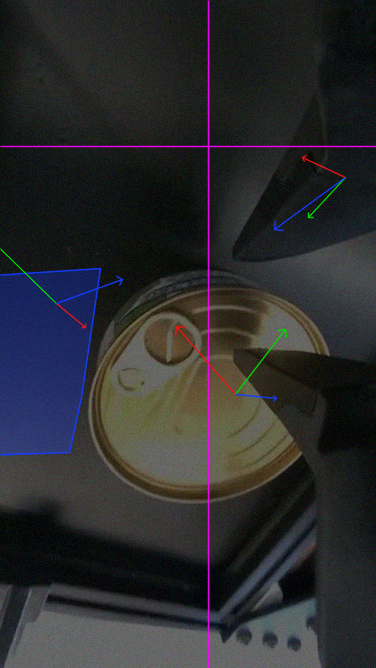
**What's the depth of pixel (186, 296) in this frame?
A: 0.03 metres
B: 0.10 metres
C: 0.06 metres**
B: 0.10 metres

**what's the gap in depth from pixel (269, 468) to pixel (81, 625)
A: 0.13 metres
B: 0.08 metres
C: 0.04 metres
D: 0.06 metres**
C: 0.04 metres

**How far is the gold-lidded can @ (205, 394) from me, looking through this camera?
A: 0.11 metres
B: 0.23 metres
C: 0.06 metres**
A: 0.11 metres

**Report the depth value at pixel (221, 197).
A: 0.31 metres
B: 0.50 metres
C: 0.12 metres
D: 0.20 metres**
C: 0.12 metres

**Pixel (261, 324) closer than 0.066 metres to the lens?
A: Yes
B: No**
B: No

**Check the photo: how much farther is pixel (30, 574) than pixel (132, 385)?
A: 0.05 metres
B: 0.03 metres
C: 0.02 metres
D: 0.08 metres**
A: 0.05 metres

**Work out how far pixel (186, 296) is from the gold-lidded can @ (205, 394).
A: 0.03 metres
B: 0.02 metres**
A: 0.03 metres

